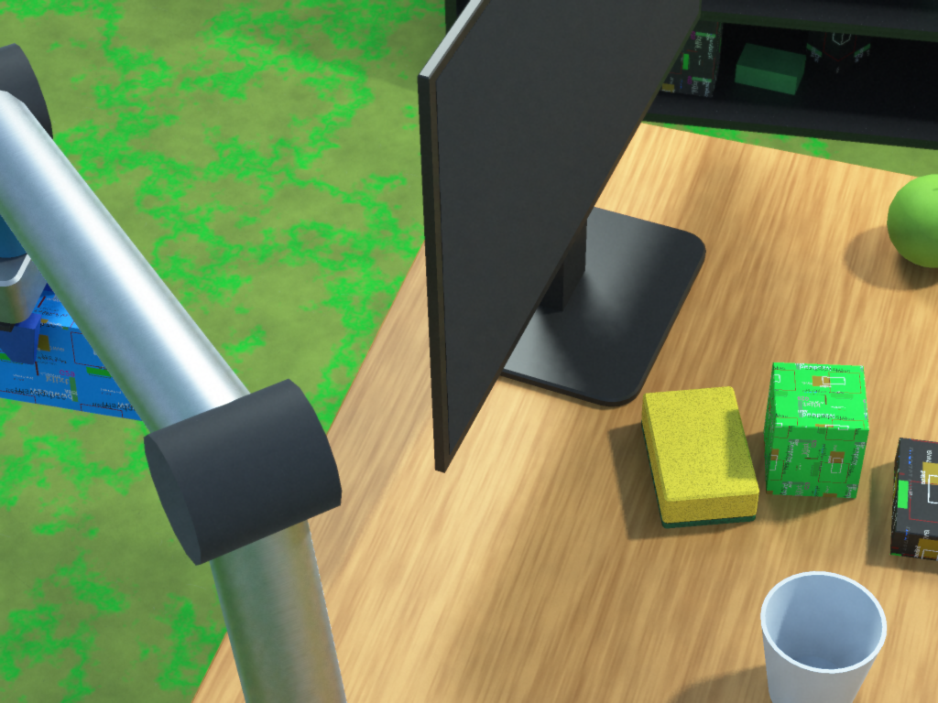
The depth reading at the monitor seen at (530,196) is 5 ft.
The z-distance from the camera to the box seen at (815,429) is 5 ft.
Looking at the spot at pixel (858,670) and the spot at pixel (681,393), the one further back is the spot at pixel (681,393).
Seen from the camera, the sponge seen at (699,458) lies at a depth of 5 ft.
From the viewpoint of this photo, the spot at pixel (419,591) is 5 ft away.
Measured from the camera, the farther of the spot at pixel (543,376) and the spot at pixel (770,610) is the spot at pixel (543,376).
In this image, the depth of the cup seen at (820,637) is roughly 5 ft.
